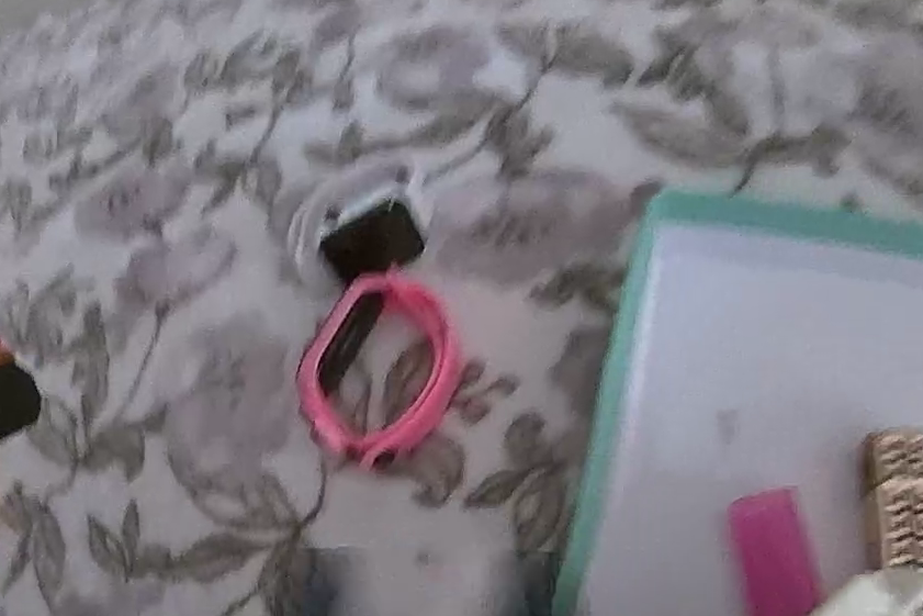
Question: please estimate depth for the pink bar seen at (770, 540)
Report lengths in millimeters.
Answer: Depth: 157 mm.

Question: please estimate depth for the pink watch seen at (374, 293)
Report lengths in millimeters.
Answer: Depth: 229 mm.

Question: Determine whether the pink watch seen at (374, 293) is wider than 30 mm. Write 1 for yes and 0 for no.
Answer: 1

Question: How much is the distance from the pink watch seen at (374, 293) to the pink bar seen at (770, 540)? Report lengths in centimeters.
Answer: ~14.8 cm

